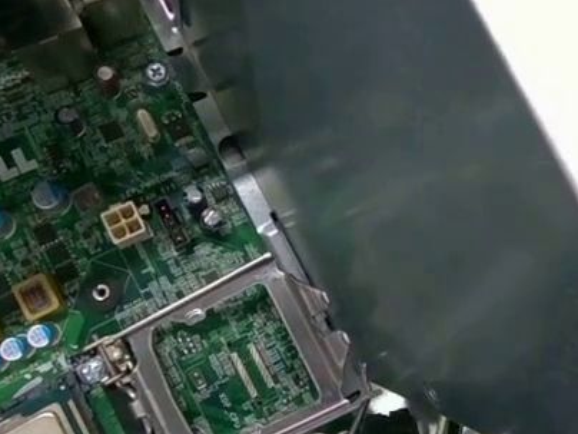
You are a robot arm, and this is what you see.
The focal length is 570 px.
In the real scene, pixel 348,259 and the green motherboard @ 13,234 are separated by 10.5 centimetres, point to point.
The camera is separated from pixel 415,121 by 6.9 centimetres.
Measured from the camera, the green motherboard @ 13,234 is 17.7 centimetres away.
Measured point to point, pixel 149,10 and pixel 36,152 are 6.2 centimetres apart.
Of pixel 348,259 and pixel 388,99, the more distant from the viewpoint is pixel 348,259.
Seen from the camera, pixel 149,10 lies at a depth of 20.0 centimetres.
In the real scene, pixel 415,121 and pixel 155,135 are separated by 13.0 centimetres, point to point.
